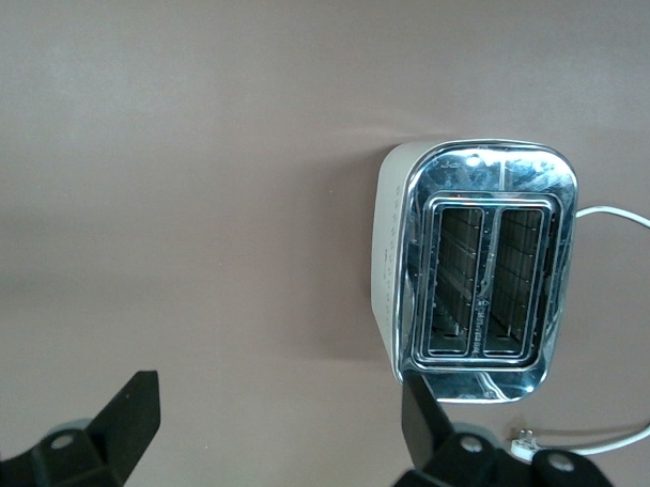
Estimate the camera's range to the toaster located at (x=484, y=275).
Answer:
The camera sees the toaster located at (x=484, y=275) at a depth of 0.369 metres.
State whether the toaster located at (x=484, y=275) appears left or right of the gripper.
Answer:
The toaster located at (x=484, y=275) lies to the gripper's right.
